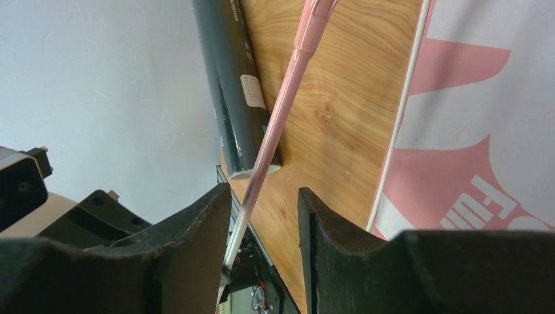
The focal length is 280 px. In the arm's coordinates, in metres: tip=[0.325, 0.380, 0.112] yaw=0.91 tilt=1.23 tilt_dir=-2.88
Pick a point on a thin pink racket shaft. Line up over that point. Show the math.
Thin pink racket shaft: at (309, 44)
Going straight down, the gripper lands at: (263, 189)
Error right in the image ~ 0.029 m
Error up in the image ~ 0.069 m
Image right, in the arm's axes = (cos(yaw), sin(yaw)) = (cos(0.91), sin(0.91)) = (0.614, 0.790)
Image up, in the arm's axes = (-sin(yaw), cos(yaw)) = (-0.790, 0.614)
Move = error right * image right + error up * image up = 0.029 * (0.614, 0.790) + 0.069 * (-0.790, 0.614) = (-0.037, 0.065) m
New position = tip + move = (0.325, 0.380) + (-0.037, 0.065) = (0.288, 0.445) m
Length of the move = sqrt((-0.037)**2 + 0.065**2) = 0.075 m
Lined up before the move (within 0.02 m)? 0.075 >= 0.02, so no
